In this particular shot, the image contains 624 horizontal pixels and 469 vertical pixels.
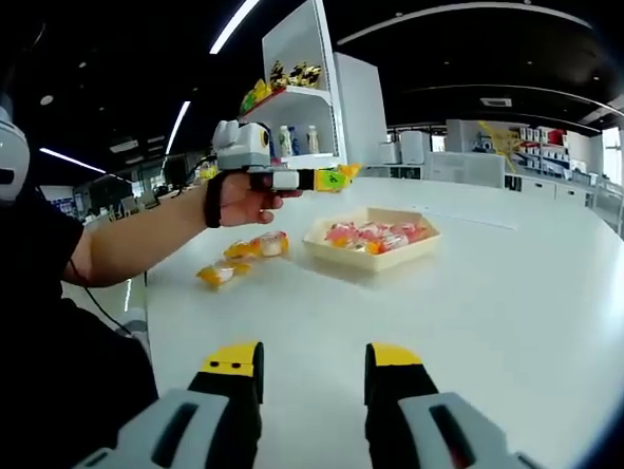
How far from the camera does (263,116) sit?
52.46 inches

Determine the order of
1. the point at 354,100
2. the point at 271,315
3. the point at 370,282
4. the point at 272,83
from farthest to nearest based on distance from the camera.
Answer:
1. the point at 354,100
2. the point at 272,83
3. the point at 370,282
4. the point at 271,315

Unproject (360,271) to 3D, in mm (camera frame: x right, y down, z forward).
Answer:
(62, 47, 275)

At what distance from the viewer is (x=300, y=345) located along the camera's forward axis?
0.553 feet

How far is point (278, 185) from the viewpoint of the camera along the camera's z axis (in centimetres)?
26.9

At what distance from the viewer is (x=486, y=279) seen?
0.669 ft

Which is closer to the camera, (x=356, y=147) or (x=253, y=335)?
(x=253, y=335)

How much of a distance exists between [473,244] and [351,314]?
253mm

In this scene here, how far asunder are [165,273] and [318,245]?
280mm

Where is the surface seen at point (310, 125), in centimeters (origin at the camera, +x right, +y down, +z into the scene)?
(-0.6, -66.0, 123.1)

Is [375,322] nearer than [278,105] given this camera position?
Yes

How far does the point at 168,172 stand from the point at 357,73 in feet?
16.92

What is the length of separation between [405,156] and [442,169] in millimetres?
1554

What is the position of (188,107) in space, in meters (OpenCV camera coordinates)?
(-2.691, -2.793, 3.729)

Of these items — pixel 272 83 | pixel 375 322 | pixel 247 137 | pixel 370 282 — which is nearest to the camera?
pixel 375 322

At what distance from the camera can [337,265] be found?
11.77 inches

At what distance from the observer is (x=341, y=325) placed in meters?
0.19

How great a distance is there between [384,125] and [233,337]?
372.2cm

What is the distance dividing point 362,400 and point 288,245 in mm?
302

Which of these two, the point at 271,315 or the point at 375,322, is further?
the point at 271,315

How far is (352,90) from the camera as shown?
263.2 centimetres

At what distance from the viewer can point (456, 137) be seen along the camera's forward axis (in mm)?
4260

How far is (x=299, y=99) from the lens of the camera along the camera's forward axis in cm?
106.1
